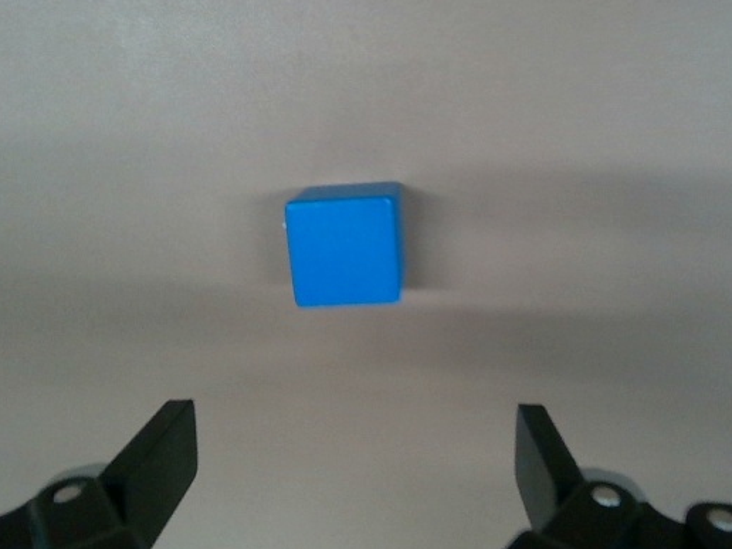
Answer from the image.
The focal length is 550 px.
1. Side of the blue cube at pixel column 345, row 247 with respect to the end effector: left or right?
My answer: left.
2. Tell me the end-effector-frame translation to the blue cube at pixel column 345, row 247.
You'd move 12 mm to the left, 36 mm up and 88 mm forward.
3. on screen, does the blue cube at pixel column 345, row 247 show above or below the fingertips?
The blue cube at pixel column 345, row 247 appears above the fingertips in the image.
